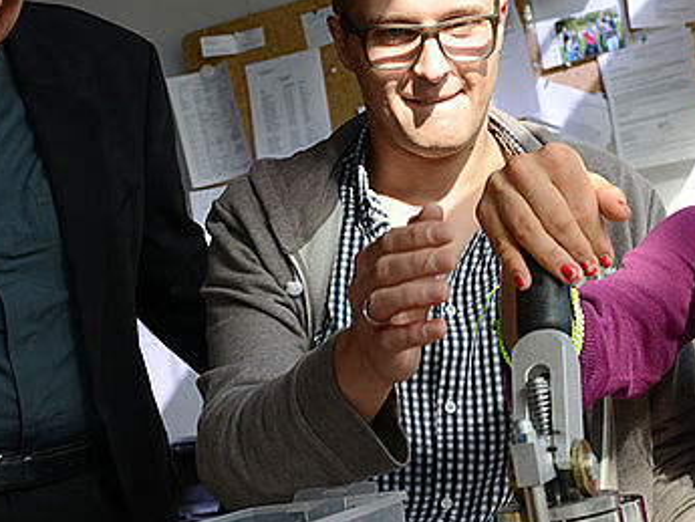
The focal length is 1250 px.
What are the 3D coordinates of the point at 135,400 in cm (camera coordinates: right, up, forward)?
(-32, -21, 195)

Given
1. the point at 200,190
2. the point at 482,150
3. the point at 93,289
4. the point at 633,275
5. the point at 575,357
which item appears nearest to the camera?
the point at 575,357

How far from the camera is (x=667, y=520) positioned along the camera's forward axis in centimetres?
135

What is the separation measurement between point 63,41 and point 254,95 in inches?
66.4

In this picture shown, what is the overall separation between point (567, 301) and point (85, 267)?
1.12 metres

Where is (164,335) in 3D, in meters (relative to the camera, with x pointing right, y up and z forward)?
(-0.31, -0.13, 2.18)

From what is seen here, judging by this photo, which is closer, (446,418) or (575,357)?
(575,357)

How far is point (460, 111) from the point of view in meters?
1.50

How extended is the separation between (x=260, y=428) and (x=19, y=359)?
669 mm

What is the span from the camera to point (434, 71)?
1.47 m

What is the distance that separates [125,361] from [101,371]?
53mm

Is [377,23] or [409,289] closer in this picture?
[409,289]

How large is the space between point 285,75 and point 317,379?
2557 millimetres

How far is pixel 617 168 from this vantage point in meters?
1.61

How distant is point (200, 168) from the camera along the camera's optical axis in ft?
12.8

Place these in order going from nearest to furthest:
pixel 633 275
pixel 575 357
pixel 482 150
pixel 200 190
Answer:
pixel 575 357, pixel 633 275, pixel 482 150, pixel 200 190

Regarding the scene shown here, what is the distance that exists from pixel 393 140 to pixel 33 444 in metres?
0.74

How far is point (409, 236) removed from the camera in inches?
43.2

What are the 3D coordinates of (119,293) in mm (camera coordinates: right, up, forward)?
(-347, -51, 1993)

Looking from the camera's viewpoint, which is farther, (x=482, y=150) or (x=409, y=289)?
(x=482, y=150)

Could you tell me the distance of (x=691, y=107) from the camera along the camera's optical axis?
3.10 metres

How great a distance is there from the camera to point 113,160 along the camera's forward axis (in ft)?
6.70

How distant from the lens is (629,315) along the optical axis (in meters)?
1.33
